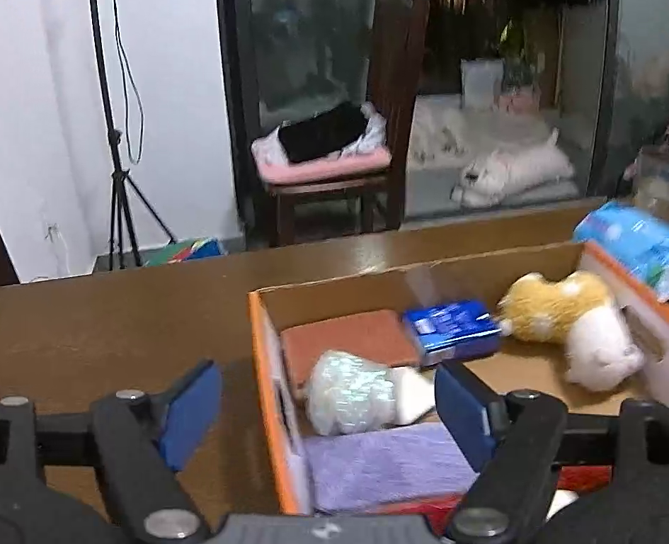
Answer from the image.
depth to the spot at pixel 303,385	1.3 feet.
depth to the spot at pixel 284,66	6.2 feet.
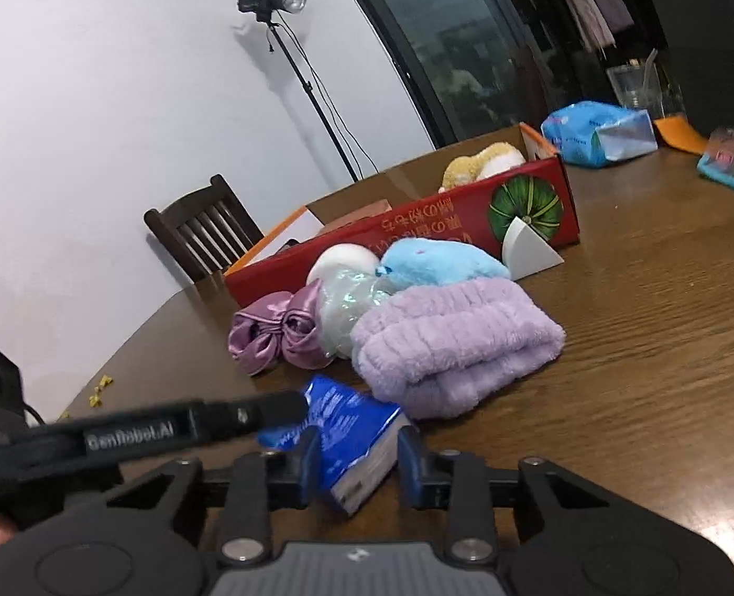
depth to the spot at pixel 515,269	0.9 feet.
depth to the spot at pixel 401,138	6.0 feet.
